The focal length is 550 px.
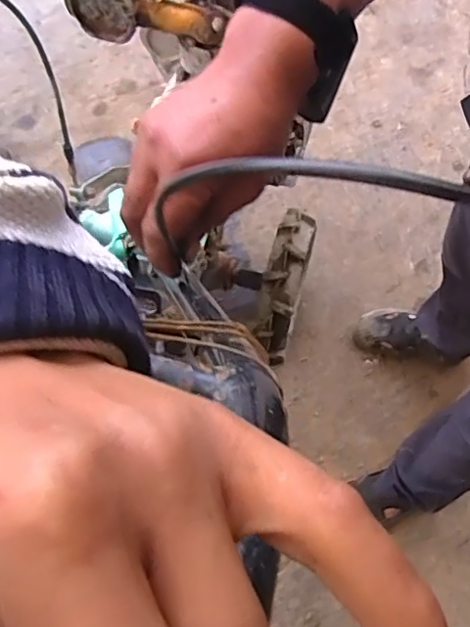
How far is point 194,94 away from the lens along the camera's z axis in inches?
13.74

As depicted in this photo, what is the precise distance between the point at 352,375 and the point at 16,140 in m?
1.15

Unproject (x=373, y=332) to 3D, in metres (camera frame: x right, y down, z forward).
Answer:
(0.341, 0.044, 1.285)

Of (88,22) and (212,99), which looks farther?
(88,22)

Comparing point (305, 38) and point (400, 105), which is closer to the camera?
point (305, 38)

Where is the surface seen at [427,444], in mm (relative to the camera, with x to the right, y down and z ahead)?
(356, 240, 962)

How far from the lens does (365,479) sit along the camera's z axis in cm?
112.9

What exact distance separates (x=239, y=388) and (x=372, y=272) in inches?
48.70

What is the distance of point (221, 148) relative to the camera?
327mm

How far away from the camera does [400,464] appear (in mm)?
1042

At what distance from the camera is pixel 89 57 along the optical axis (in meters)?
1.67

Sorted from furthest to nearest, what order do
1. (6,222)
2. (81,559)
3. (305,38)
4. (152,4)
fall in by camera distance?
(152,4)
(305,38)
(6,222)
(81,559)

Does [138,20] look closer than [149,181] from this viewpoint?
No

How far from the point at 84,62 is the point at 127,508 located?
1808mm

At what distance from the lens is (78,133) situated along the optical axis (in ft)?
5.26

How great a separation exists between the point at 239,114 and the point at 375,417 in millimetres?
1034

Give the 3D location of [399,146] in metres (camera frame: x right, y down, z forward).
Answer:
(0.439, -0.445, 1.381)

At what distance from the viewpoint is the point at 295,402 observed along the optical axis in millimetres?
1261

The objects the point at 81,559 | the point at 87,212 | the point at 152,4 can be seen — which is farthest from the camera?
the point at 152,4

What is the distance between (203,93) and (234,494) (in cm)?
29.6

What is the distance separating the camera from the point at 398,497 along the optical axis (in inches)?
42.50

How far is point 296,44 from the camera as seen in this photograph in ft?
1.08

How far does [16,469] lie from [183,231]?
27.2 cm
